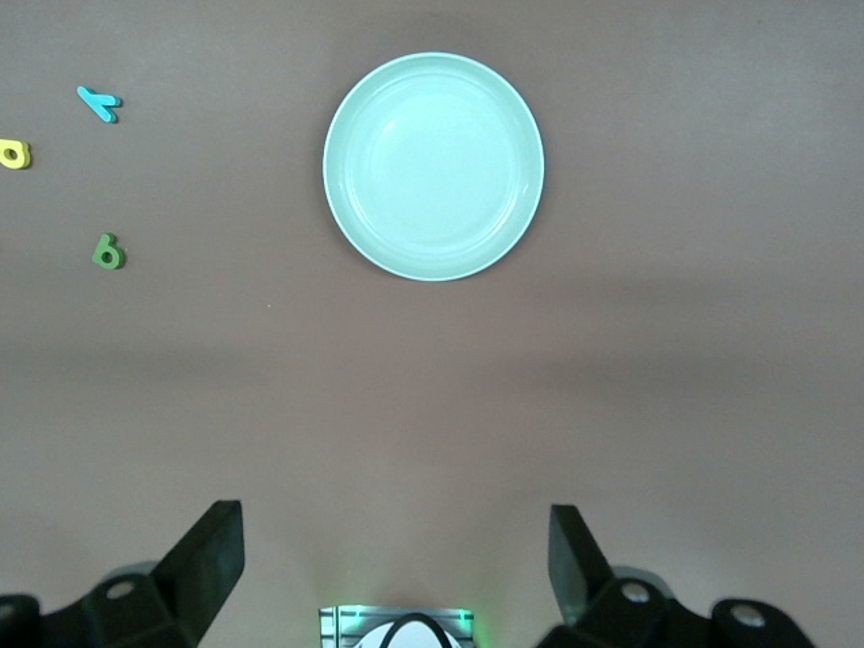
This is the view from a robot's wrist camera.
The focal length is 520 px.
Input: need to line up on the blue plate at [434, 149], how much each way
Output: right by 1 centimeter; up by 18 centimeters
Input: Is the blue plate still farther away than 20 centimeters along the line the tool tip is pointing?
Output: yes
